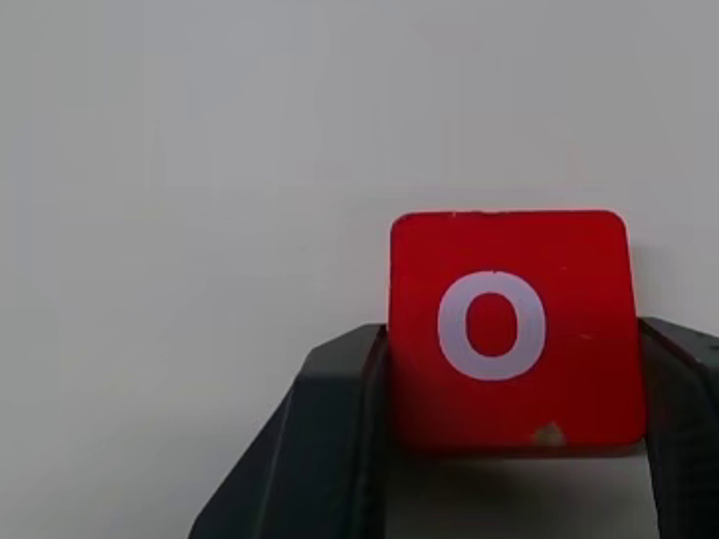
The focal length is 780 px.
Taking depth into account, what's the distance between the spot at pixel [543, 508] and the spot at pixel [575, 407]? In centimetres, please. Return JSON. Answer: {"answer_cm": 1.9}
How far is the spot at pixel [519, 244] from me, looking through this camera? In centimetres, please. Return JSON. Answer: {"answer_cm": 9.6}
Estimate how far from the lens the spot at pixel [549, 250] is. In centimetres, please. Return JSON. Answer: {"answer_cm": 9.5}
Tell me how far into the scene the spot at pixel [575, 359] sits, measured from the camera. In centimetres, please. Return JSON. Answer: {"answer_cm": 9.0}
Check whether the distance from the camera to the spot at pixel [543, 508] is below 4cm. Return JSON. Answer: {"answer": false}
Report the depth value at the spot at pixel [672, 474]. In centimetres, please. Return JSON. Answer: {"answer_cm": 8.0}
